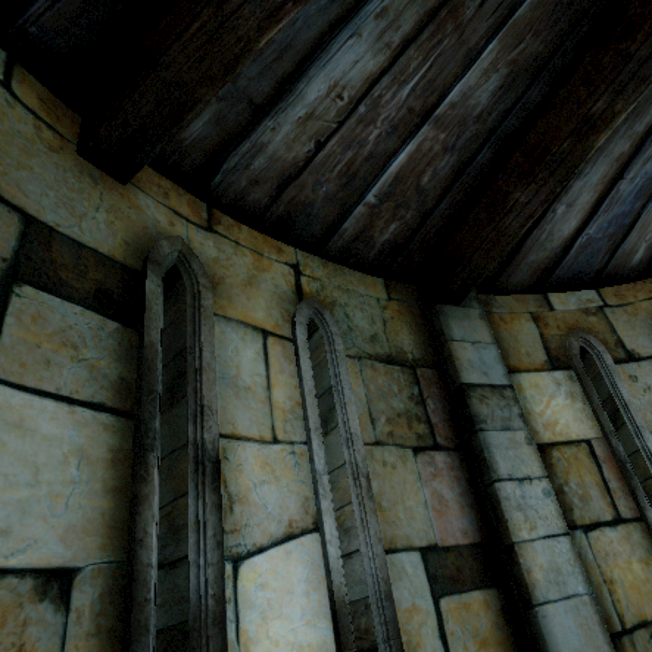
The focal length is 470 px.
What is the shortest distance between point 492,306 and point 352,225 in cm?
157

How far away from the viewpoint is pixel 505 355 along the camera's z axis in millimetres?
3764

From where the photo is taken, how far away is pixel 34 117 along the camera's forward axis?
2.29m

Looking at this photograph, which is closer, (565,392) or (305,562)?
(305,562)

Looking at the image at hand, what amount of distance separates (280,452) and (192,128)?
5.71 feet

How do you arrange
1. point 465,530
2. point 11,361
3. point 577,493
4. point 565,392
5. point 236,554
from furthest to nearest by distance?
point 565,392 > point 577,493 > point 465,530 > point 236,554 > point 11,361

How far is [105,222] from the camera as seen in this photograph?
233 centimetres

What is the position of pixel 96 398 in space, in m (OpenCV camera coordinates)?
(-0.85, 0.28, 1.83)

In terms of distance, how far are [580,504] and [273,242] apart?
9.25 ft

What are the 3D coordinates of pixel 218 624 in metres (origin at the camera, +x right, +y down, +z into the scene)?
(-0.39, 1.09, 1.64)

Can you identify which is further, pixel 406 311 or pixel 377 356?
pixel 406 311

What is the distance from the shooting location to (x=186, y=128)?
2666 millimetres

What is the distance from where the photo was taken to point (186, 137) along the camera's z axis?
106 inches

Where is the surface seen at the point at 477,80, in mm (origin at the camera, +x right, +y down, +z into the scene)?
(824, -1296, 2625)

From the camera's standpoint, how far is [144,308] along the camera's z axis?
2196 mm

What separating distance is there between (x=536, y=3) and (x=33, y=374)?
107 inches

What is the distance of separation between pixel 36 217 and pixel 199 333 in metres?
0.78

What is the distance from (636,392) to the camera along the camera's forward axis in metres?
3.67

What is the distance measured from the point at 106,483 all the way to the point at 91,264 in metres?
0.95

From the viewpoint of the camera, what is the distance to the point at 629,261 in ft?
13.3

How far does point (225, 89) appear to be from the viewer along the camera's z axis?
2530mm

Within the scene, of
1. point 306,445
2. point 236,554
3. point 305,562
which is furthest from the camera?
point 306,445

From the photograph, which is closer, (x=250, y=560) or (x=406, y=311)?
(x=250, y=560)
